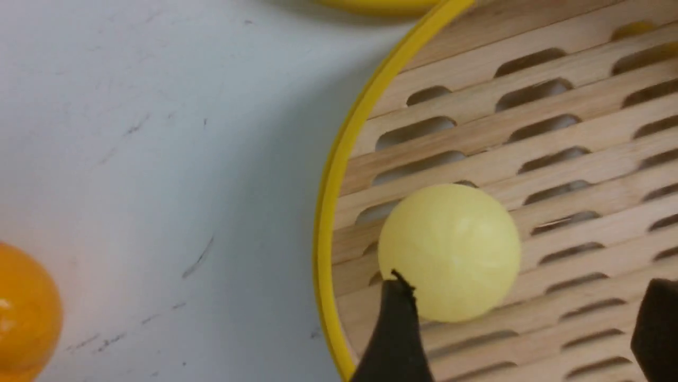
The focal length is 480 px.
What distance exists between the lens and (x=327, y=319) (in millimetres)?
177

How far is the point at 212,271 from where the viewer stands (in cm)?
23.9

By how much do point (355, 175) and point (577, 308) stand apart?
11.1 centimetres

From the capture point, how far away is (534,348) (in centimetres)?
20.5

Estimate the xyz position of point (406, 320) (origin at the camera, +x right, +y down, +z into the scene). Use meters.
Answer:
(0.014, 0.027, 0.104)

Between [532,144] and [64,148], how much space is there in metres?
0.215

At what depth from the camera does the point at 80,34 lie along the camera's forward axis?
22.6 centimetres

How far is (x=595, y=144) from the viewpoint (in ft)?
0.642

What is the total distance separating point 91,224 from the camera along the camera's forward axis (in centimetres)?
23.6

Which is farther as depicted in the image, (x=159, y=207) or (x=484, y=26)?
(x=159, y=207)

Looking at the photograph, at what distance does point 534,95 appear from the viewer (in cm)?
19.8

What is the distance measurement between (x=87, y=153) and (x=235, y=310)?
10.5cm

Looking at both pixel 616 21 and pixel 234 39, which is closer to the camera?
pixel 616 21

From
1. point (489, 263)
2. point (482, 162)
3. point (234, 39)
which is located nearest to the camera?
point (489, 263)

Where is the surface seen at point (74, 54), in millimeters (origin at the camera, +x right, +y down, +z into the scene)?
(-126, -67, 227)

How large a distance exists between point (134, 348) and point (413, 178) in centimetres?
16.4

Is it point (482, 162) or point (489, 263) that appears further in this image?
point (482, 162)

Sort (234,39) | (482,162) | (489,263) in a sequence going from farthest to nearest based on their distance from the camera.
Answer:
1. (234,39)
2. (482,162)
3. (489,263)

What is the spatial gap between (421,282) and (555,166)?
7.8 centimetres

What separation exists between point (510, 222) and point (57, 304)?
0.641ft

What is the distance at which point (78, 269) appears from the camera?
23.8 centimetres

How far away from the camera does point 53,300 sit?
20.8cm

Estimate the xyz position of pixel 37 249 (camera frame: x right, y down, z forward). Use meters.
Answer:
(-0.149, 0.025, 0.236)
